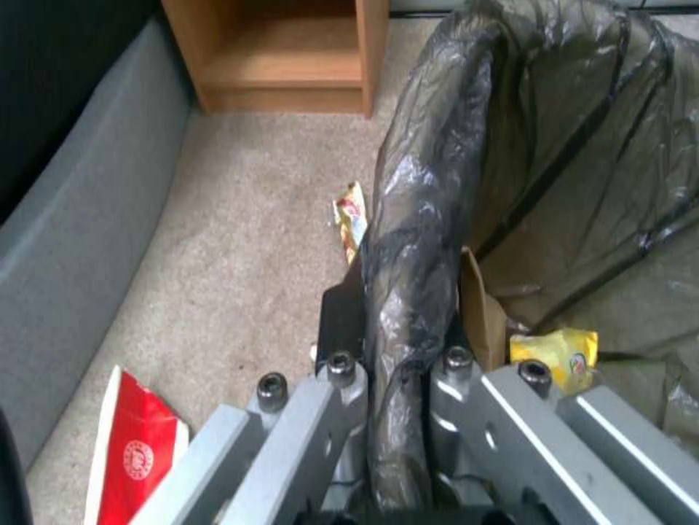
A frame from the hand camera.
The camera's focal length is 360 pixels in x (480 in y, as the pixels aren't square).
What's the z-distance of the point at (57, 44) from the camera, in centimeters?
~51.7 cm
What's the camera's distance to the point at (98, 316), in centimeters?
~59.3 cm
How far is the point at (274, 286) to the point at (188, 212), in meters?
~0.250 m
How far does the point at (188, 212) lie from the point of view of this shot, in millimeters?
~733 mm
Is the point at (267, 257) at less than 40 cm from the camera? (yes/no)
no
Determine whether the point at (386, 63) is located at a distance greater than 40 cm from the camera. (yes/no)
yes
